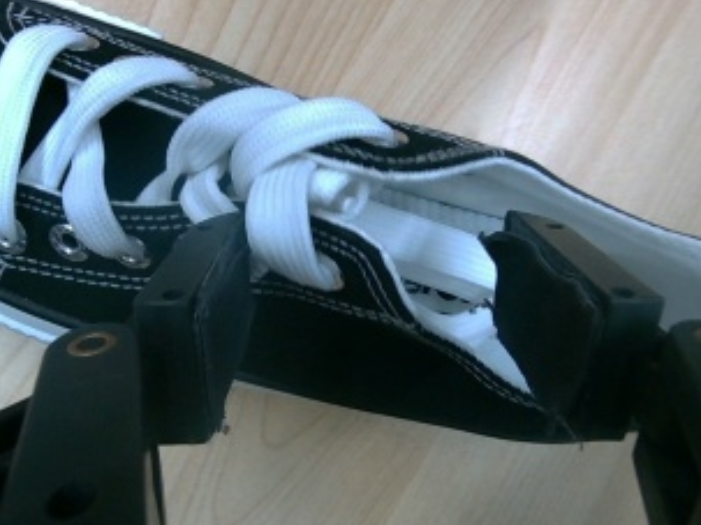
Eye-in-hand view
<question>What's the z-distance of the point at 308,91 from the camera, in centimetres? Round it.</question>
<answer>about 17 centimetres</answer>
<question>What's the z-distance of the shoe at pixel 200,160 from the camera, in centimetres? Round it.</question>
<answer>about 11 centimetres</answer>
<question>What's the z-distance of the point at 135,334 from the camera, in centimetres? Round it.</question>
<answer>about 7 centimetres</answer>
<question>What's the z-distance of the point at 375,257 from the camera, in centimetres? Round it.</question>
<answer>about 10 centimetres</answer>
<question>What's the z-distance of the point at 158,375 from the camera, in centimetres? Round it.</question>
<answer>about 7 centimetres</answer>
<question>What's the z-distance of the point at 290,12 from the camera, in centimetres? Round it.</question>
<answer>about 17 centimetres</answer>
